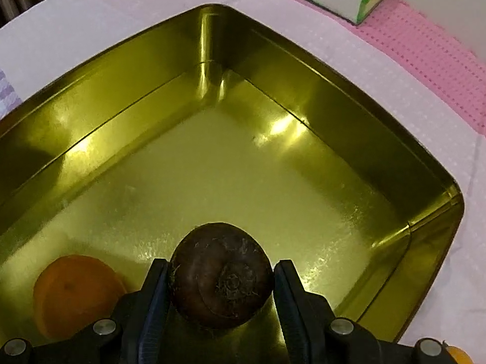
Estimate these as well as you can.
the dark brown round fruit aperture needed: 3.9 centimetres.
